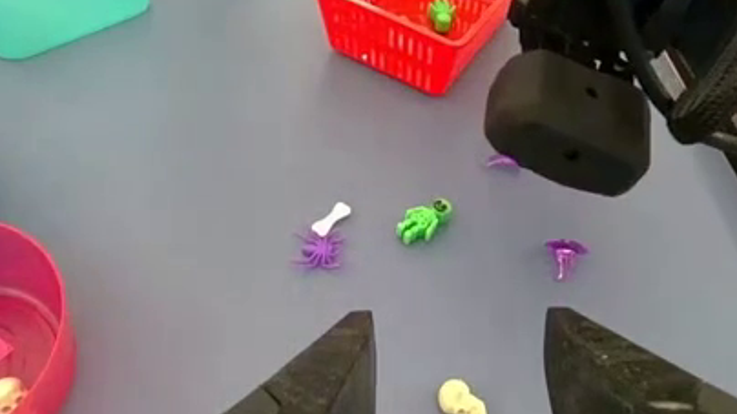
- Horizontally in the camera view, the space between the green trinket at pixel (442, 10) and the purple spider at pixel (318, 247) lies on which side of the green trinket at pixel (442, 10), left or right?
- Left.
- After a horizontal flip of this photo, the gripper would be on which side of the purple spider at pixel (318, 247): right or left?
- Left.
